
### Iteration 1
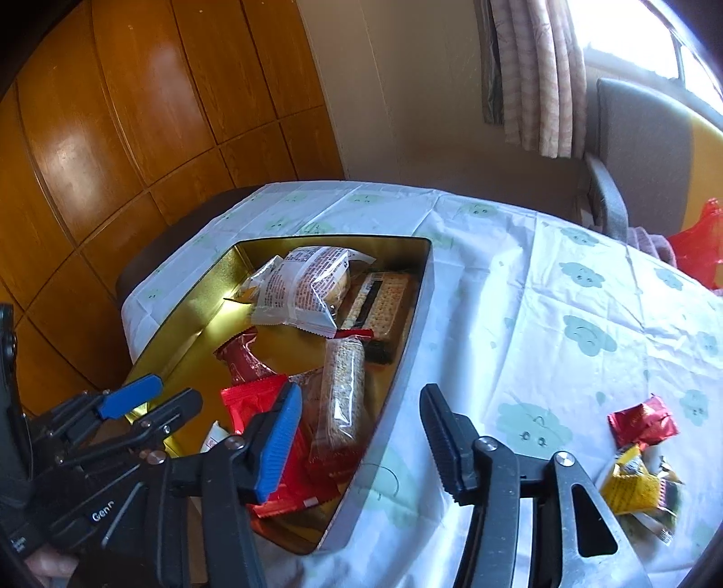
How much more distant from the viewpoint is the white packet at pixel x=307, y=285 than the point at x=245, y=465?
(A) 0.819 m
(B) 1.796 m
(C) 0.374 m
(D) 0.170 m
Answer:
D
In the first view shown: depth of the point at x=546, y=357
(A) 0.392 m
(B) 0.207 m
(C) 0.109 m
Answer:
B
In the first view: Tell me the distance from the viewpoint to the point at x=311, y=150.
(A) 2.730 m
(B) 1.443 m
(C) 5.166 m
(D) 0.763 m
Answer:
B

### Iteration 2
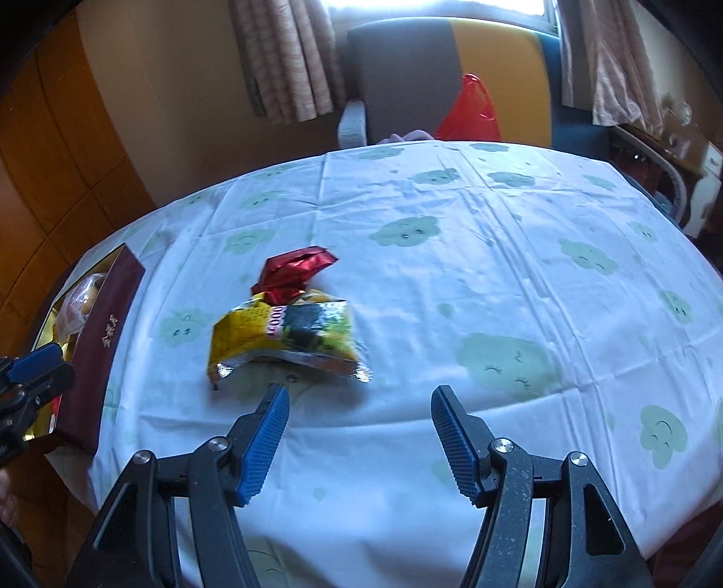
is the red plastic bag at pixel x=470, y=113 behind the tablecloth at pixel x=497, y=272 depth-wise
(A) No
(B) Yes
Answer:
B
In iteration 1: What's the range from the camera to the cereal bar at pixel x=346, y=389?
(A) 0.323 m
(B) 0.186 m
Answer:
B
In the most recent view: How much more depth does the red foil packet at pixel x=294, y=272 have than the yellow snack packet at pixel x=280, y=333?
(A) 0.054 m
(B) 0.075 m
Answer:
A
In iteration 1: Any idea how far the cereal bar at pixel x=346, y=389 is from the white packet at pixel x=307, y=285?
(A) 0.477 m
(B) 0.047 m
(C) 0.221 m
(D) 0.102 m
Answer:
D
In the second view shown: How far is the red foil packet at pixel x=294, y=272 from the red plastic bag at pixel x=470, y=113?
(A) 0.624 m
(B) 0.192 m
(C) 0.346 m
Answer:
A
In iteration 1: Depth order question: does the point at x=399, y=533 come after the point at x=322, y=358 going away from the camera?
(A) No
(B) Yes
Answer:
A
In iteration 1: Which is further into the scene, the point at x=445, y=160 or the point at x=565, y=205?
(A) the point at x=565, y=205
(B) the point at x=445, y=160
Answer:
B
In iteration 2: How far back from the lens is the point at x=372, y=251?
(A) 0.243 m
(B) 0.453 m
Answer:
A
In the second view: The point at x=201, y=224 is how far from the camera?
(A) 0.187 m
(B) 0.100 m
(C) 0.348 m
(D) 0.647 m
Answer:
C
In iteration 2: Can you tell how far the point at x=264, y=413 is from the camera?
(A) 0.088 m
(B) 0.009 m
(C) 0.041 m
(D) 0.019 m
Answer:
A
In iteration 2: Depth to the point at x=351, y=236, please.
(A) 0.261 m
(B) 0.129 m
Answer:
A
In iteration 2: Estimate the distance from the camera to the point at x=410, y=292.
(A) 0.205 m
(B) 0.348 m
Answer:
A
